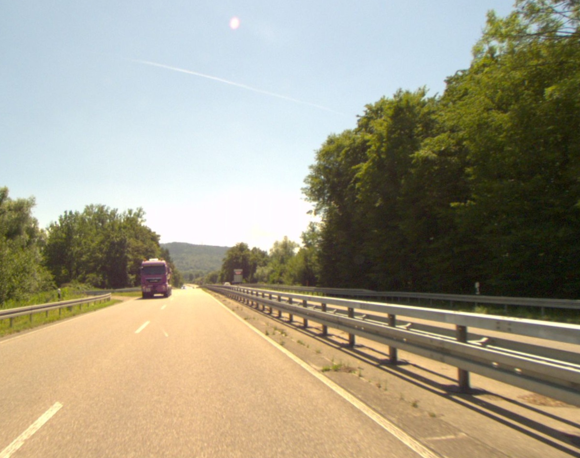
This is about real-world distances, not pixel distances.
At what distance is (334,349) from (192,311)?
1316cm

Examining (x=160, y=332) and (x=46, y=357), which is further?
(x=160, y=332)

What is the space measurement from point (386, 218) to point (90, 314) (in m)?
22.2

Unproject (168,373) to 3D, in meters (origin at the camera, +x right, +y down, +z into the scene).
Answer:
(-2.18, 2.56, 7.30)

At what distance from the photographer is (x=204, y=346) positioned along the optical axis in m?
10.4

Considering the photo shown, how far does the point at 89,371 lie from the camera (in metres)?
7.47

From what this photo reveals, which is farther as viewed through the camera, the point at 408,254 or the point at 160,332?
the point at 408,254

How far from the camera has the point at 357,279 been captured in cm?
4340

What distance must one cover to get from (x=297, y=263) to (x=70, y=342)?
61.9m

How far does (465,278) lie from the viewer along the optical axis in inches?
1112

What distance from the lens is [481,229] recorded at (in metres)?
27.5

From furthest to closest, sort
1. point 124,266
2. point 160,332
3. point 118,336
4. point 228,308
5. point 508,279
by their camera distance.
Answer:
point 124,266 > point 508,279 > point 228,308 > point 160,332 > point 118,336

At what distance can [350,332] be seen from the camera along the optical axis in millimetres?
9219

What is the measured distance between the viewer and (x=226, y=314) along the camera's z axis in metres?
20.0

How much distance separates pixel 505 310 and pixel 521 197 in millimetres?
6971

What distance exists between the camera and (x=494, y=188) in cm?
2416

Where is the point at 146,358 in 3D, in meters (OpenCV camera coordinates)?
(-3.15, 2.79, 8.86)

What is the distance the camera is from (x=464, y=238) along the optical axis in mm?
28321

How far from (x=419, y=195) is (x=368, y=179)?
4.15 m

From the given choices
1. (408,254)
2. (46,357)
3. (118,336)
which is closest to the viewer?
(46,357)

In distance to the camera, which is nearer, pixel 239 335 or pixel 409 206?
pixel 239 335

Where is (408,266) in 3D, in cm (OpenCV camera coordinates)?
(818, 301, 3533)

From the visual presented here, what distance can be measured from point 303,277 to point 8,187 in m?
44.6
